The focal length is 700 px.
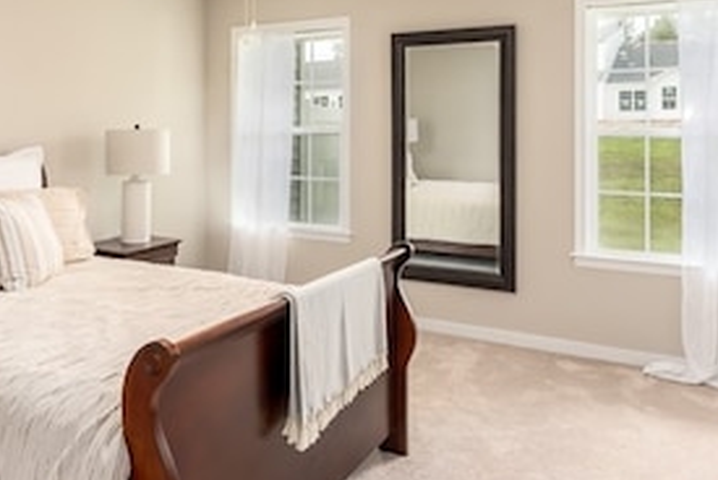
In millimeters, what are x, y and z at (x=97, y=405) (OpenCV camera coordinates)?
(-674, 417, 1775)

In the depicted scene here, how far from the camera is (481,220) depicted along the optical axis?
16.1ft

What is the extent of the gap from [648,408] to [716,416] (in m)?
0.29

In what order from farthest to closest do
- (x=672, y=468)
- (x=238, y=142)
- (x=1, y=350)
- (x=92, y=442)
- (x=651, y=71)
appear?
(x=238, y=142), (x=651, y=71), (x=672, y=468), (x=1, y=350), (x=92, y=442)

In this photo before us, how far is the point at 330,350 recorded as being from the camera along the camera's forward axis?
8.11 ft

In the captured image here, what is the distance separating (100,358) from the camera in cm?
206

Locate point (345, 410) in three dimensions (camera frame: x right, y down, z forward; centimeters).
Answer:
(-8, 63, 281)

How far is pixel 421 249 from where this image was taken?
508cm

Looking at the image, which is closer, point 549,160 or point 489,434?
point 489,434

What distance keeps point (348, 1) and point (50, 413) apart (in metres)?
3.97

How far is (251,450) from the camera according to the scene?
2.16 metres

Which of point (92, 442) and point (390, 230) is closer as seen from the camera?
point (92, 442)

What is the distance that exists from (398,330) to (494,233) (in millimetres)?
1876

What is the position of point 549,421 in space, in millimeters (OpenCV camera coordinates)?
(861, 832, 3698)

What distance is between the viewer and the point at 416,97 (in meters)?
4.90

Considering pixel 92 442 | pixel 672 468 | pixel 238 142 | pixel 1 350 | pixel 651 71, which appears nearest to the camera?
pixel 92 442

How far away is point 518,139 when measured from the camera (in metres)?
4.68

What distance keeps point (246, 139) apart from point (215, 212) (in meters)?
0.69

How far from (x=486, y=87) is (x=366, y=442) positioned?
262cm

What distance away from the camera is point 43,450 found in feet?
5.72

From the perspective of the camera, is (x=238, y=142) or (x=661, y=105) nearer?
(x=661, y=105)

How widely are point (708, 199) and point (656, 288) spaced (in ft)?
1.96

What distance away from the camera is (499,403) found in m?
3.88
